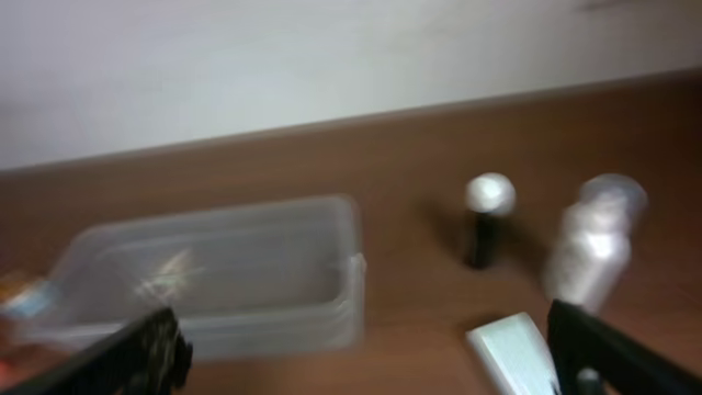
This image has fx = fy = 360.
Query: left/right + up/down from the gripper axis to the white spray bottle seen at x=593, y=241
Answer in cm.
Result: 20.2 centimeters to the right, 8.4 centimeters down.
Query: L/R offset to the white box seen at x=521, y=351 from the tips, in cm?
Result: 14.9 centimeters to the right.
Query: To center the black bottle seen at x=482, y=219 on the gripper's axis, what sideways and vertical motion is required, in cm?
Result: 12.8 centimeters to the right, 9.2 centimeters down.
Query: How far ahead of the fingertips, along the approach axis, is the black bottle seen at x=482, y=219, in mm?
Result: About 232 millimeters.
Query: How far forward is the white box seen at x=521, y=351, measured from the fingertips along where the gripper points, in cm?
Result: About 15.1 centimeters.
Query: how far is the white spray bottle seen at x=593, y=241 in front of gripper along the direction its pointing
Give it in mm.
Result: About 179 millimeters.
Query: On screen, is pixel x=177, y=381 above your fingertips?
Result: No.
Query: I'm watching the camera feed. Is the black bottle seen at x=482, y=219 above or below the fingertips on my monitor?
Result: Above.
